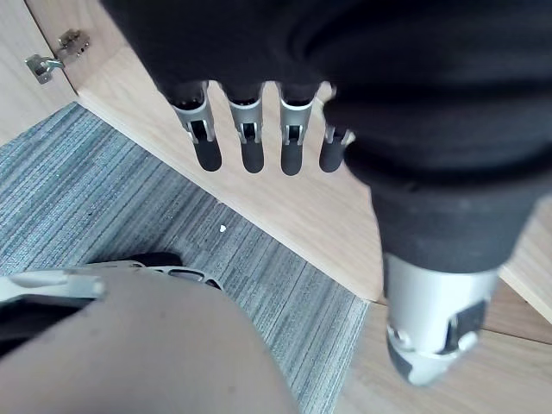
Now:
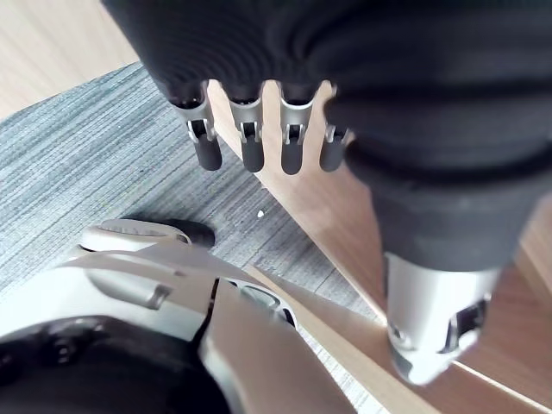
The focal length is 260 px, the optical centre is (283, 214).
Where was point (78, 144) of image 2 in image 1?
[18, 202]
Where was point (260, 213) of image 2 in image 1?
[222, 227]
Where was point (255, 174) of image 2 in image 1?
[208, 192]
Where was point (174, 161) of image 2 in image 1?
[122, 197]
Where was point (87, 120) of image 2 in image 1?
[22, 176]
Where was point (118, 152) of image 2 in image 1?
[62, 200]
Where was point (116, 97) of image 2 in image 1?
[49, 147]
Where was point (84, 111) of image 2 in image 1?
[17, 168]
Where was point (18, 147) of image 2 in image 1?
out of view
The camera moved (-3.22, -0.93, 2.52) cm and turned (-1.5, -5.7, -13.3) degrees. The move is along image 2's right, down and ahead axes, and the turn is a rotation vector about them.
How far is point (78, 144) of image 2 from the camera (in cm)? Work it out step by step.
Match in image 1: (18, 202)
Lens distortion: small
Corrected for the turn = (18, 202) rotated by (1.5, 5.7, 13.3) degrees = (74, 144)
Shift in x = 74 − 78 = -4 px, too small to triangulate
Depth by eye ≈ 51.1 cm
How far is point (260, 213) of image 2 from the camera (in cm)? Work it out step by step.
Match in image 1: (222, 227)
Lens distortion: small
Corrected for the turn = (222, 227) rotated by (1.5, 5.7, 13.3) degrees = (248, 209)
Shift in x = 248 − 260 = -12 px
Pixels from centre = 248 − 283 = -35 px
Depth = (focal length × move right − pixels from centre × move ahead) / shift = (260 × (-3.22) − (-35) × 2.52) / (-12) = (-837.2 − (-88.2)) / (-12) = -749 / (-12) = 62.4 cm
